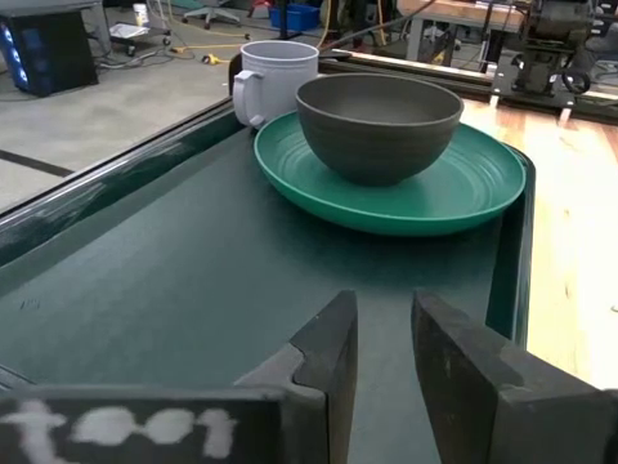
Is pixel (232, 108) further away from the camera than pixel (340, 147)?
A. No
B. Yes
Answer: B
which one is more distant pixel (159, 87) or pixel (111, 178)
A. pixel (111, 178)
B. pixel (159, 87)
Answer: B
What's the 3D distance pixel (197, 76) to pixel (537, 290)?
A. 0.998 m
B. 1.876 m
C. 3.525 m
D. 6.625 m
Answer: C
